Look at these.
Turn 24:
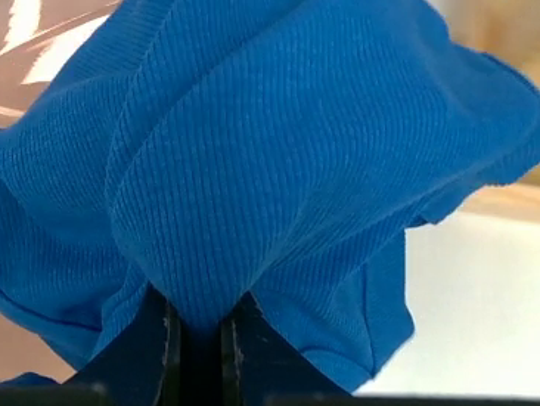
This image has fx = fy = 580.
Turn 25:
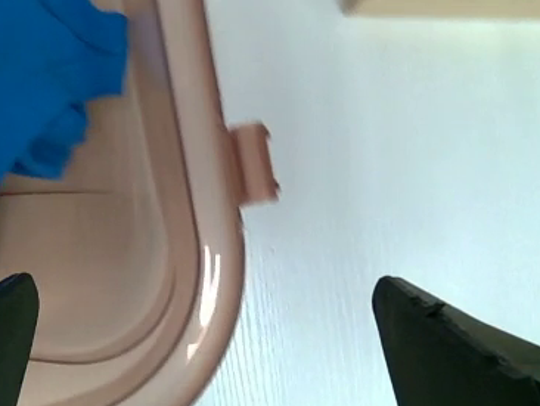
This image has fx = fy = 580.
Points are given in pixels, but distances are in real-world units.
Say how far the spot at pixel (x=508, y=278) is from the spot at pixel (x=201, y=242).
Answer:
~25.6 cm
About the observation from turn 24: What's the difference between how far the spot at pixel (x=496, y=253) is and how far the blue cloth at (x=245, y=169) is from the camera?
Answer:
~36.0 cm
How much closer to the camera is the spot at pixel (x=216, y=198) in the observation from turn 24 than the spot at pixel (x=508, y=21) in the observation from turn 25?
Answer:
33.2 cm
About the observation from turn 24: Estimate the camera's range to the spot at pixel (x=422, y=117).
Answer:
~12.4 cm
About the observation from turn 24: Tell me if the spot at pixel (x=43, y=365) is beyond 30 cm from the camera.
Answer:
Yes
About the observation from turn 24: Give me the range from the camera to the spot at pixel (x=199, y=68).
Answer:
~12.3 cm
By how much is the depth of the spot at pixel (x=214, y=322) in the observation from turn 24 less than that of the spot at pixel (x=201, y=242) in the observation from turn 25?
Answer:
16.7 cm
